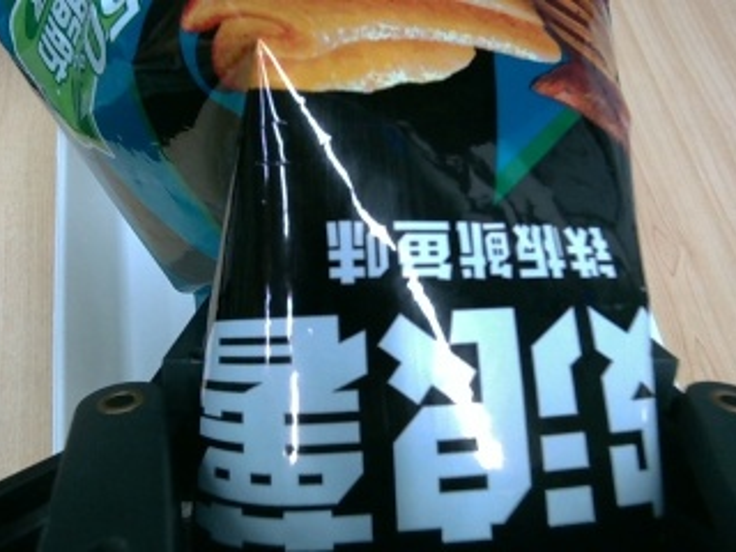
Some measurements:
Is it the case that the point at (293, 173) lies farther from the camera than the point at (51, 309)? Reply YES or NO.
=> NO.
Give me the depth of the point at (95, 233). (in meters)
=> Approx. 0.211 meters.
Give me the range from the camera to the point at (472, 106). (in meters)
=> Approx. 0.067 meters.
